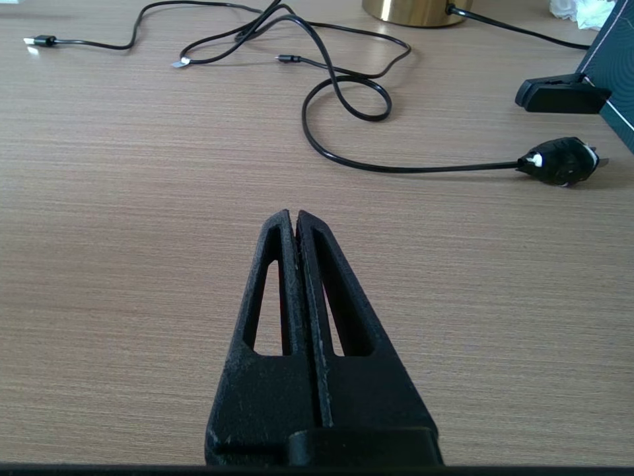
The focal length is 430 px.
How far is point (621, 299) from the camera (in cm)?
23.1
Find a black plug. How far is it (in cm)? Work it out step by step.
Pixel: (560, 160)
Endpoints: (551, 140), (564, 186)
Span in pixels = sqrt((564 - 551)^2 + (186 - 140)^2) = 48 px
Real span ≈ 3.2 cm
Distance from the camera = focal length * real span / span in pixels = 430 * 3.2 / 48 = 28.7 cm
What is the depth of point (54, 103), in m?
0.37
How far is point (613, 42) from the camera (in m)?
0.34
